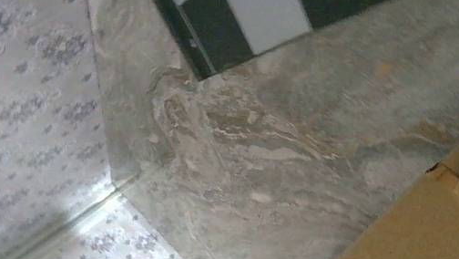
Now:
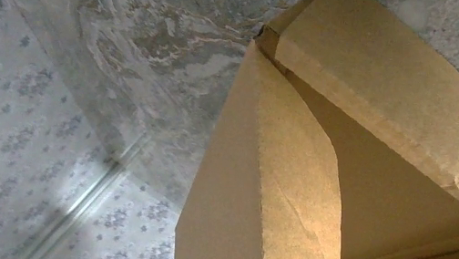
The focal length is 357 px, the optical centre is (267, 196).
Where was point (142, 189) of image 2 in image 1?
[135, 218]
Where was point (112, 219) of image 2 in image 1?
[99, 242]
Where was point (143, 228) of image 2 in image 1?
[128, 257]
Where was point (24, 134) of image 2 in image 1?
[51, 152]
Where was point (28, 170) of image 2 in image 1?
[41, 184]
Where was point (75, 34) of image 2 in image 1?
[145, 88]
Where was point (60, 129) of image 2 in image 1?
[82, 152]
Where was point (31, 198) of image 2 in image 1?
[32, 210]
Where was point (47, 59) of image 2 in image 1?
[97, 93]
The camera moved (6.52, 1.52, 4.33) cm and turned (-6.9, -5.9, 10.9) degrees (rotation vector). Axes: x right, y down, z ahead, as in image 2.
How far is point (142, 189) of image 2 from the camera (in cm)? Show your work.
Same point in image 1: (135, 218)
Lens distortion: small
Without the rotation = (135, 218) rotated by (6.9, 5.9, -10.9) degrees = (178, 195)
Disparity in x = 178 - 142 = 36 px
Pixels from centre = 178 - 267 = -89 px
Depth = (focal length * move right - pixels from centre * move ahead) / disparity = (357 * 6.52 - (-89) * 4.33) / 36 = (2327.64 - (-385.37)) / 36 = 2713.01 / 36 = 75.4 cm
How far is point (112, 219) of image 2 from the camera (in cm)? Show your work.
Same point in image 1: (99, 242)
Lens distortion: small
Without the rotation = (99, 242) rotated by (6.9, 5.9, -10.9) degrees = (151, 224)
Disparity in x = 151 - 112 = 39 px
Pixels from centre = 151 - 267 = -116 px
Depth = (focal length * move right - pixels from centre * move ahead) / disparity = (357 * 6.52 - (-116) * 4.33) / 39 = (2327.64 - (-502.28)) / 39 = 2829.92 / 39 = 72.6 cm
